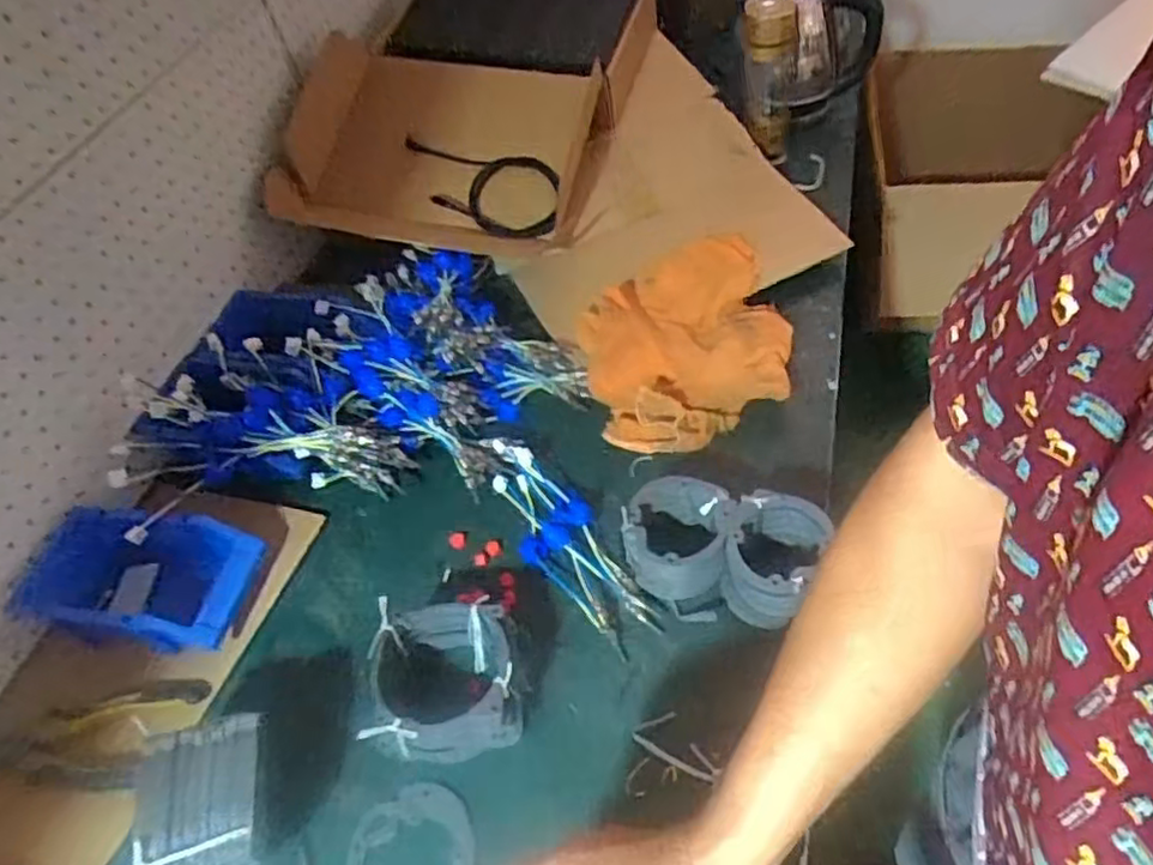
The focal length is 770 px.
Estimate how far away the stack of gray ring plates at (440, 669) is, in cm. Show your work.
Endpoints: (357, 731), (523, 731)
True size ≈ 14.9 cm
Size in pixels = 523 - 357 = 166 px
Distance from the camera = focal length * true size / size in pixels = 770 * 14.9 / 166 = 69.1 cm
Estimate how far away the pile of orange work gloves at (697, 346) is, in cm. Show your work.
Endpoints: (602, 433), (792, 334)
True size ≈ 26.1 cm
Size in pixels = sqrt((792 - 602)^2 + (433 - 334)^2) = 214 px
Distance from the camera = focal length * true size / size in pixels = 770 * 26.1 / 214 = 93.9 cm
